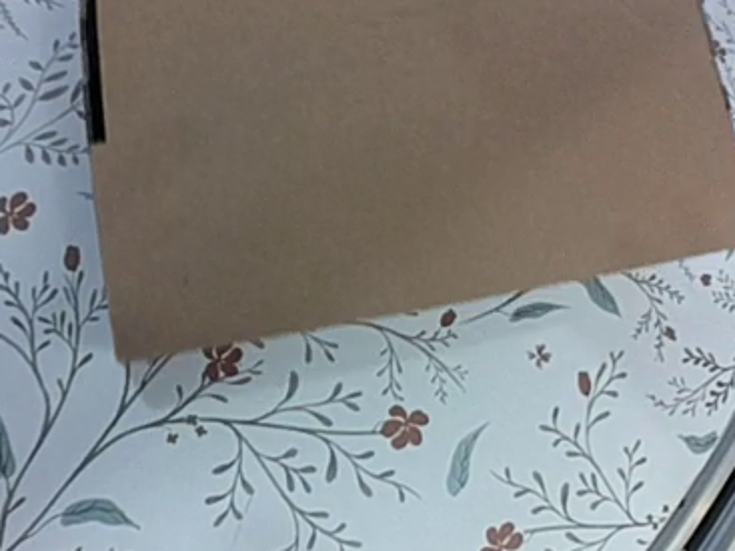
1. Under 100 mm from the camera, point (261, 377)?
No
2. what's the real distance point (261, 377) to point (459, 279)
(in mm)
83 mm
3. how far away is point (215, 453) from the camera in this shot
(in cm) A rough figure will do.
23 cm
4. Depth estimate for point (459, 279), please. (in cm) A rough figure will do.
21 cm
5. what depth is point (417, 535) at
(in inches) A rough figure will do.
10 in
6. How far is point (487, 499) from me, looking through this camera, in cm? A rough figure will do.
26 cm
